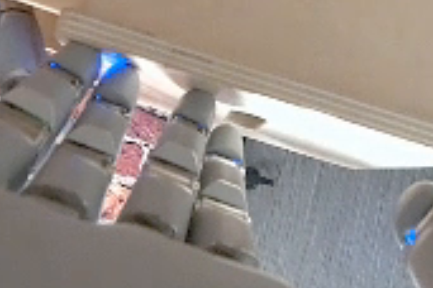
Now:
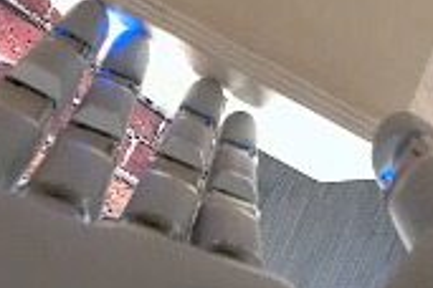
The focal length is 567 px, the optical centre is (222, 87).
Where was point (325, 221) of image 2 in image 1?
[338, 188]
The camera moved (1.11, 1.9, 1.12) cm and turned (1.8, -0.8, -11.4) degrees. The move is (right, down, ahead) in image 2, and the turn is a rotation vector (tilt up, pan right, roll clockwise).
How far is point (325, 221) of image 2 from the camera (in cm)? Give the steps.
Match in image 1: (338, 188)
Lens distortion: small, but non-square pixels can throw off triangulation
Depth: about 232.6 cm
